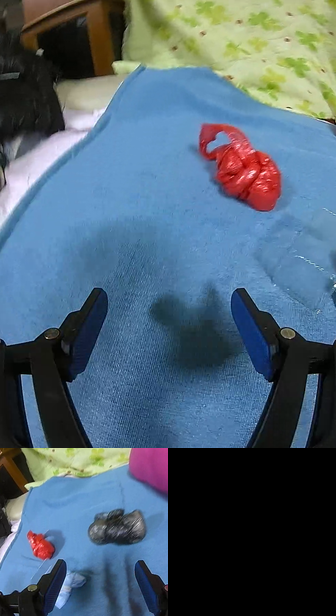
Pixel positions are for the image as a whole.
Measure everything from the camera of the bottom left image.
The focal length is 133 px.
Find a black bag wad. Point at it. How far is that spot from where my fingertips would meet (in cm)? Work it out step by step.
Where the fingertips would meet: at (100, 562), depth ≈ 12.9 cm
Black bag wad: at (117, 527), depth ≈ 23.4 cm
Ahead = object depth - fingertip depth = 23.4 - 12.9 = 10.5 cm
Right of the fingertips ≈ 3.2 cm
Down from the fingertips ≈ -3.4 cm
Distance = √(ahead² + right² + down²) = √(10.5² + 3.2² + (-3.4)²) = 11.5 cm
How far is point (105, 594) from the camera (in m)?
0.203
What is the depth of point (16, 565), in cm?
37.9
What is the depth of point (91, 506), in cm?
41.7
